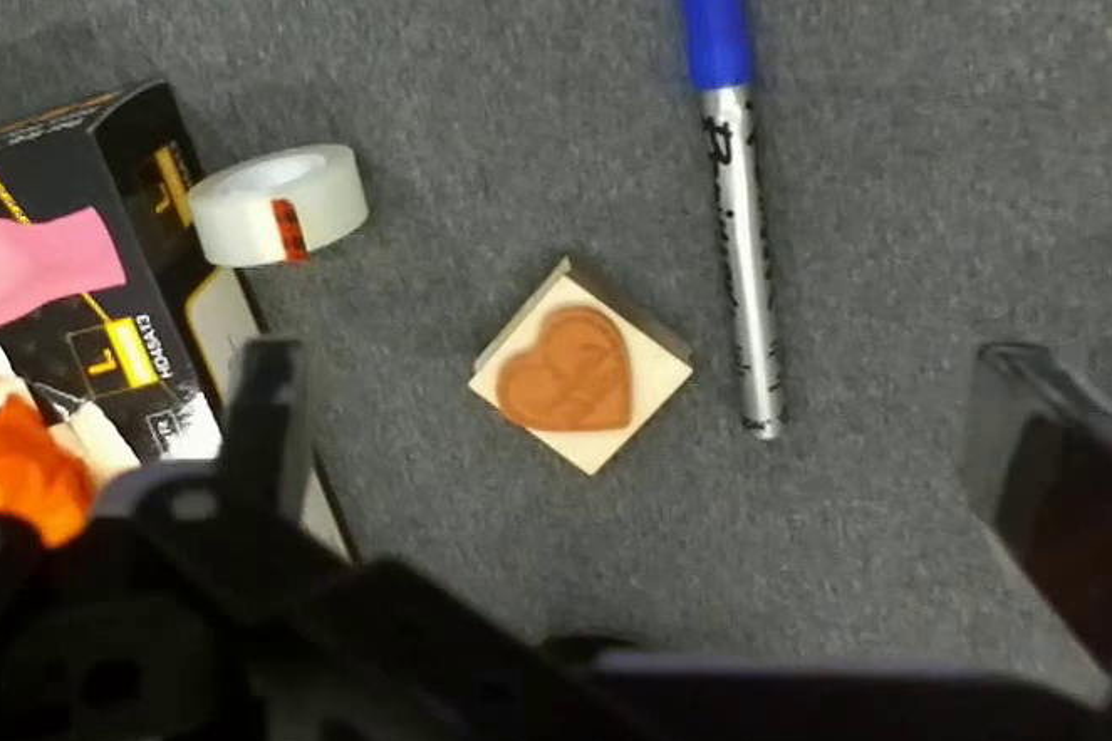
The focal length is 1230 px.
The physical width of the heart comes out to 4.1 centimetres.
